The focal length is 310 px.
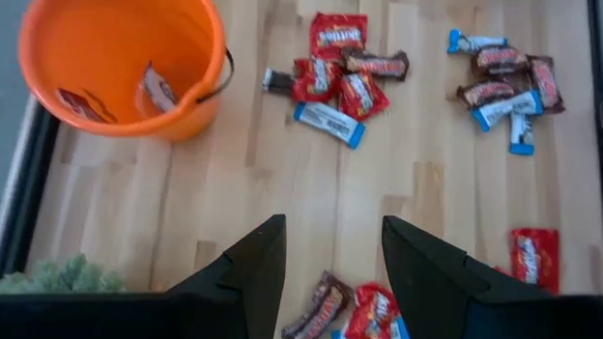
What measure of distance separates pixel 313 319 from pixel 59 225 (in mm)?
315

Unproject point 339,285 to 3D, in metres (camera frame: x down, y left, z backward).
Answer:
(0.137, -0.045, -0.368)

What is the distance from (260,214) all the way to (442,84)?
31.0 centimetres

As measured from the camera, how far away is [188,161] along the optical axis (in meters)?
0.392

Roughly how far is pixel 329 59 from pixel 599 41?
1.398 feet

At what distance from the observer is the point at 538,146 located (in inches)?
17.07

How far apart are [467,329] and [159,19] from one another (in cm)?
38.9

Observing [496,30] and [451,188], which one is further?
[496,30]

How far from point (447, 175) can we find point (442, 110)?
91 millimetres

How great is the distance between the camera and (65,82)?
29.5 cm

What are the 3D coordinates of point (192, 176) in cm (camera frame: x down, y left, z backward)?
(0.8, 13.4, -39.0)

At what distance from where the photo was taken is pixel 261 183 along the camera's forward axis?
0.395 meters

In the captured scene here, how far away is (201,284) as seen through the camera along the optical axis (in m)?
0.061

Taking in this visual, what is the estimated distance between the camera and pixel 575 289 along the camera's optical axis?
0.401 metres

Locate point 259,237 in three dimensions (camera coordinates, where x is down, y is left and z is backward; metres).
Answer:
(0.018, 0.011, -0.086)

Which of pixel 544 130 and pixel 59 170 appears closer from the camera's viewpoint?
pixel 59 170

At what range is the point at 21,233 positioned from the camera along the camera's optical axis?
0.353m

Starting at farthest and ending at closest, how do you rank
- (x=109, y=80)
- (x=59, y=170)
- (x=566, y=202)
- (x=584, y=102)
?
(x=584, y=102) → (x=566, y=202) → (x=59, y=170) → (x=109, y=80)

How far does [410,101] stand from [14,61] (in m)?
0.508

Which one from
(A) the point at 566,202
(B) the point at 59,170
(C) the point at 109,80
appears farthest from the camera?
(A) the point at 566,202

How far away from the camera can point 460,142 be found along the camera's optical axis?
42.6cm

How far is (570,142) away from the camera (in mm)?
439

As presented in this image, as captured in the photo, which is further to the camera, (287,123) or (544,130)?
(544,130)
